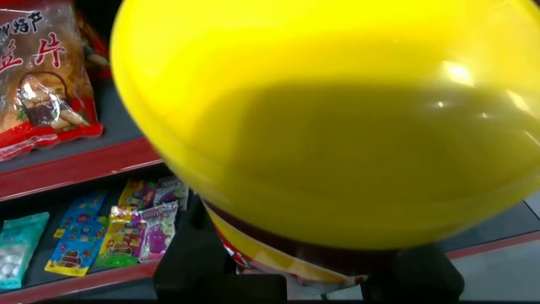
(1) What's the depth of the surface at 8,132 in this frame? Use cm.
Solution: 35.7
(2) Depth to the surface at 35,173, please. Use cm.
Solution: 35.5
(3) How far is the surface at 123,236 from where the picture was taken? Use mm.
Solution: 691
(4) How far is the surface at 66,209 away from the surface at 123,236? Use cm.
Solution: 24.4
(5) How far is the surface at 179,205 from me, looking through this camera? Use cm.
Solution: 72.8
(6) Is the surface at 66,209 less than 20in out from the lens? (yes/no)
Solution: No.
